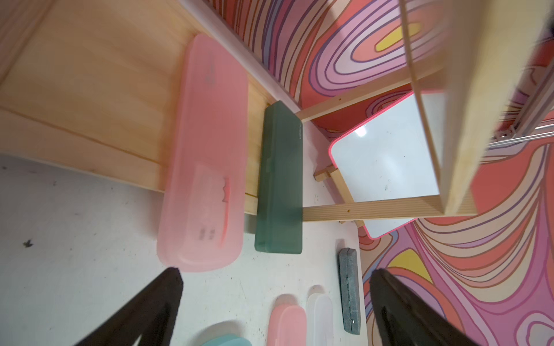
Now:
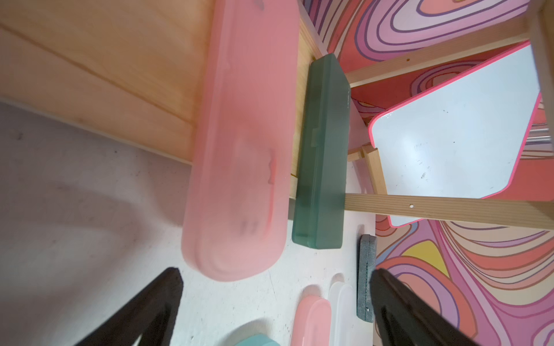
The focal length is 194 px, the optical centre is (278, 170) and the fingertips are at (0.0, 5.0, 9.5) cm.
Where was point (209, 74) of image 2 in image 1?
[175, 132]
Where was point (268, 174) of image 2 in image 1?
[222, 195]
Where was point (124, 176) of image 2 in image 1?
[117, 204]
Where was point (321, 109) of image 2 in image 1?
[272, 143]
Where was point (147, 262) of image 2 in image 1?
[133, 266]
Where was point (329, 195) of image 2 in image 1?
[285, 210]
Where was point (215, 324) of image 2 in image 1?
[188, 320]
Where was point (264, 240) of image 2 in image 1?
[221, 243]
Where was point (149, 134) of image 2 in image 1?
[134, 175]
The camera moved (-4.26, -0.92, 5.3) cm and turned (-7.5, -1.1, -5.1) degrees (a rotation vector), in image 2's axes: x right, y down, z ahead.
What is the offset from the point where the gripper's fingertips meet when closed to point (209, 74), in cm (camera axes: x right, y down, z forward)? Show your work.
Same point in image 1: (175, 132)
Lens distortion: small
With the camera's turn undone = (175, 132) rotated by (7.5, 1.1, 5.1) degrees = (181, 96)
Disparity in x = 181 - 209 = -28 px
Pixels from centre = 181 - 278 = -97 px
Depth = (focal length * move right - pixels from centre * move ahead) / disparity = (194 * (-4.26) - (-97) * 5.3) / (-28) = (-826.44 - (-514.1)) / (-28) = -312.34 / (-28) = 11.2 cm
Right of the camera ≈ -3.9 cm
Down from the camera ≈ -5.1 cm
Offset = (right, down, depth) - fingertips = (-3.9, -5.1, 11.2) - (0.0, 5.0, 9.5) = (-3.9, -10.1, 1.7) cm
Would the fingertips close on that exact spot? no
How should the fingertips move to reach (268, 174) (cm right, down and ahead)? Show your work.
Same point in image 1: (222, 195)
Lens distortion: small
With the camera's turn undone = (222, 195) rotated by (7.5, 1.1, 5.1) degrees = (226, 165)
Disparity in x = 226 - 268 = -42 px
Pixels from centre = 226 - 278 = -52 px
Depth = (focal length * move right - pixels from centre * move ahead) / disparity = (194 * (-4.26) - (-52) * 5.3) / (-42) = (-826.44 - (-275.6)) / (-42) = -550.84 / (-42) = 13.1 cm
Right of the camera = (x - centre x) * depth / focal length = (268 - 278) * 13.1 / 194 = -0.7 cm
Down from the camera = (y - centre y) * depth / focal length = (174 - 170) * 13.1 / 194 = 0.3 cm
Offset = (right, down, depth) - fingertips = (-0.7, 0.3, 13.1) - (0.0, 5.0, 9.5) = (-0.7, -4.7, 3.6) cm
Would the fingertips close on that exact spot? no
